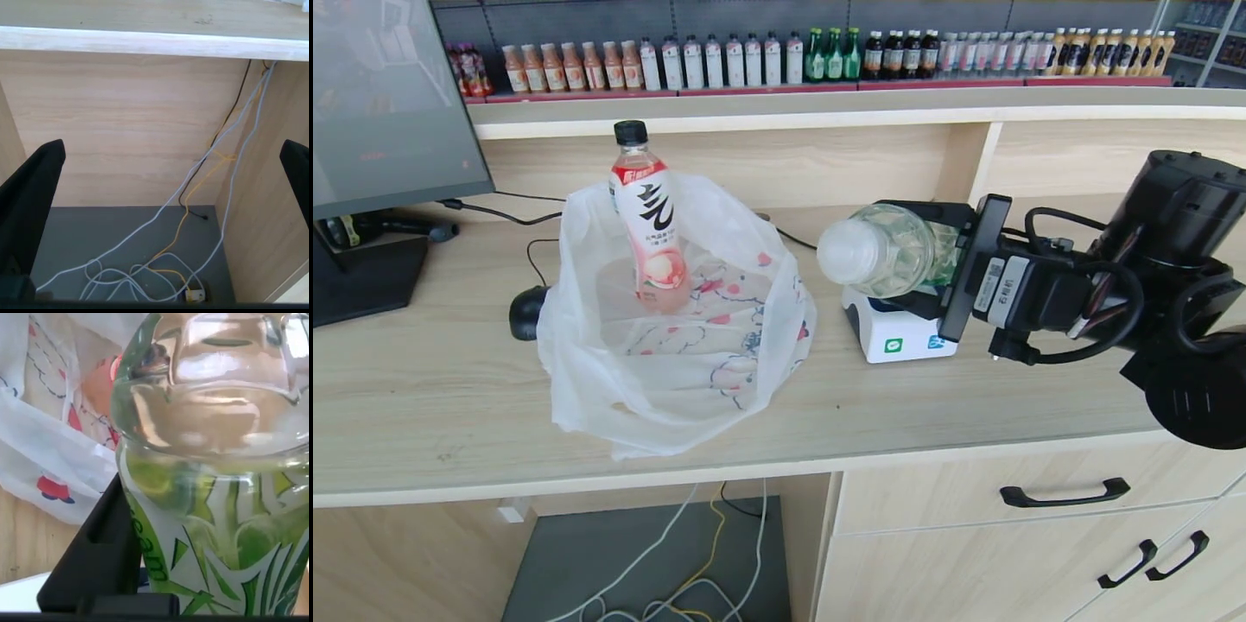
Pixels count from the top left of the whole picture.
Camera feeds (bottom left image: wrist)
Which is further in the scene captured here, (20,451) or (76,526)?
(76,526)

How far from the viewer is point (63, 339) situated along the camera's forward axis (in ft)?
1.150

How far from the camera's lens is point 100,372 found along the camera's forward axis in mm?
347

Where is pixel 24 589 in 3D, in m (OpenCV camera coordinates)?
(-0.063, 0.060, 0.158)

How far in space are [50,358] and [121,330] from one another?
11.9cm

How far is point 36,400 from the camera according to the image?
277 mm

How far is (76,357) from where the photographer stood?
0.363 m

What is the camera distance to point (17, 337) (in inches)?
11.13

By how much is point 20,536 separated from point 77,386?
0.621 feet

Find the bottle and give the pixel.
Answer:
[228, 466]

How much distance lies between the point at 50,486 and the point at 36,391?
0.105 m

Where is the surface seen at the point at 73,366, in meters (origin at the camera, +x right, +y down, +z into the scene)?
(-0.090, -0.115, 0.354)

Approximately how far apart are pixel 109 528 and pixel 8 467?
142mm

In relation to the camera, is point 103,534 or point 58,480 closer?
point 103,534

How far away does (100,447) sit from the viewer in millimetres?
250

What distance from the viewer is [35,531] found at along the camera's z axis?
0.740 ft

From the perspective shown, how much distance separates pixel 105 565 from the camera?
76 mm

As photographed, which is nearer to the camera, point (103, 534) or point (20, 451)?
point (103, 534)
